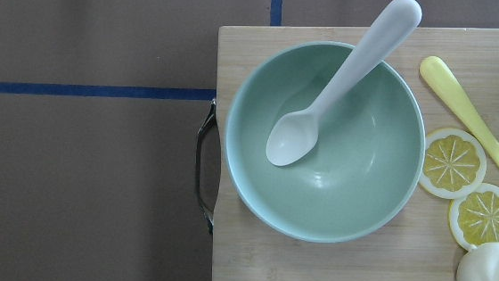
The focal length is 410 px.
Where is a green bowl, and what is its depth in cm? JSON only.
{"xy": [339, 194], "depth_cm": 31.8}
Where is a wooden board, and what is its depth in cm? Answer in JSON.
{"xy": [404, 263], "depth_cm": 35.1}
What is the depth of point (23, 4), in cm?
38.2
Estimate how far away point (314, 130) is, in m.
0.312
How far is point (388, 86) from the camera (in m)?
0.296
